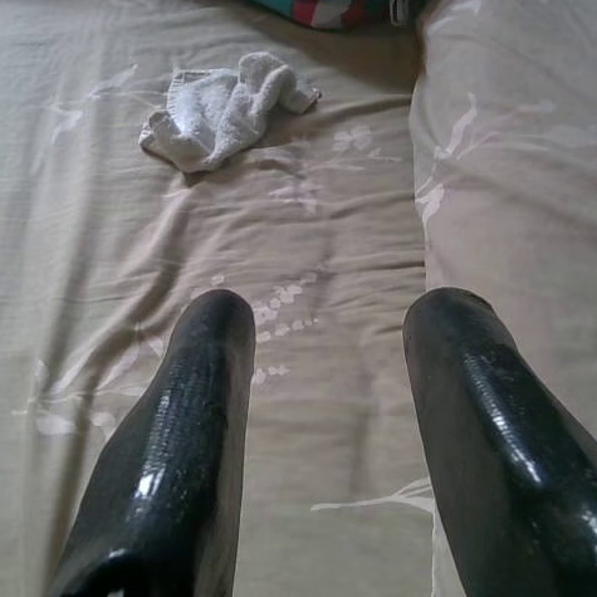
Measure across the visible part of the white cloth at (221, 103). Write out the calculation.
Actual span ≈ 17.9 cm
Opposite edges: (148, 150), (285, 64)
Span in the image = √((285 − 148)² + (150 − 64)²) = 162 px
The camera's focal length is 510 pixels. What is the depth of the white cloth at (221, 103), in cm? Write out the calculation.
Distance = focal length × actual span / span in the image = 510 × 17.9 / 162 = 56.4 cm
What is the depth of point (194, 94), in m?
0.584
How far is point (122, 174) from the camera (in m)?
0.539
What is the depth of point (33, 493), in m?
0.354
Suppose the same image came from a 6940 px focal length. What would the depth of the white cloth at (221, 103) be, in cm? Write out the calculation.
Distance = focal length × actual span / span in the image = 6940 × 17.9 / 162 = 766.8 cm
